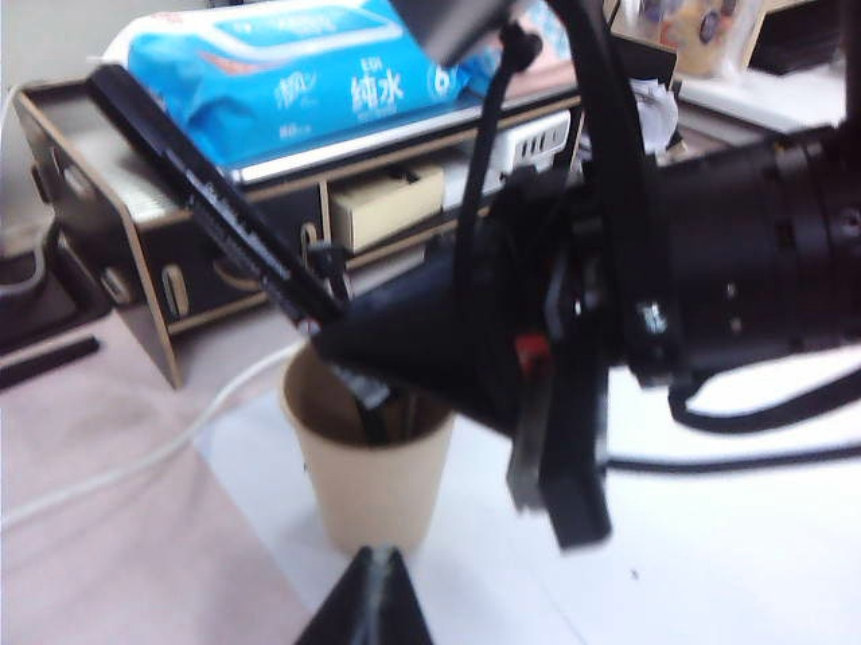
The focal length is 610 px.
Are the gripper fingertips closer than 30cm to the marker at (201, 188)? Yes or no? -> yes
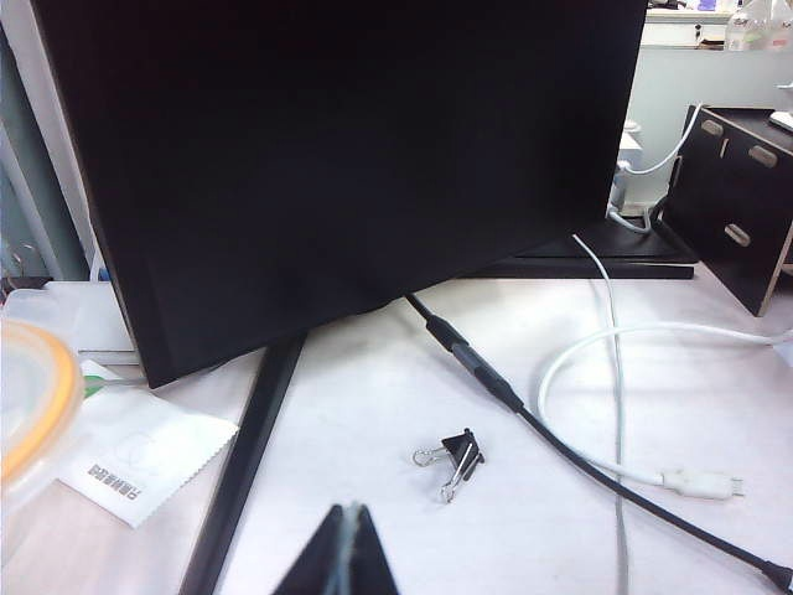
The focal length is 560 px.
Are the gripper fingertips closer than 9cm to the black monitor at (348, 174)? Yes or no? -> no
